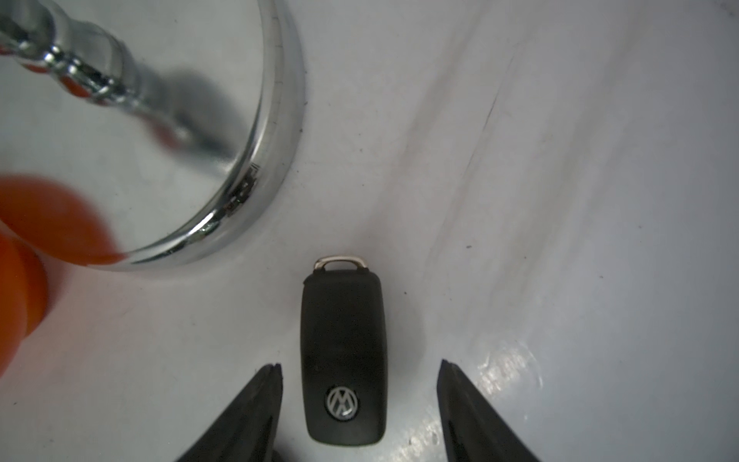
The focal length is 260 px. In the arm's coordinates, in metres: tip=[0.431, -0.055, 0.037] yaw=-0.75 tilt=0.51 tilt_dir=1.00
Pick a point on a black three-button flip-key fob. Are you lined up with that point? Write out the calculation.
Black three-button flip-key fob: pixel (342, 316)
Going straight down, the gripper lands at: (361, 377)
Error right in the image ~ -0.008 m
Error up in the image ~ 0.020 m
Image right, in the arm's axes = (cos(yaw), sin(yaw)) = (cos(-0.75), sin(-0.75)) = (0.732, -0.682)
Image up, in the arm's axes = (-sin(yaw), cos(yaw)) = (0.682, 0.732)
Move = error right * image right + error up * image up = -0.008 * (0.732, -0.682) + 0.020 * (0.682, 0.732) = (0.008, 0.020) m
Goal = tip + move = (0.431, -0.055) + (0.008, 0.020) = (0.439, -0.035) m
Length of the move = sqrt(0.008**2 + 0.020**2) = 0.022 m
Lined up (within 0.02 m)? 0.022 >= 0.02, so no
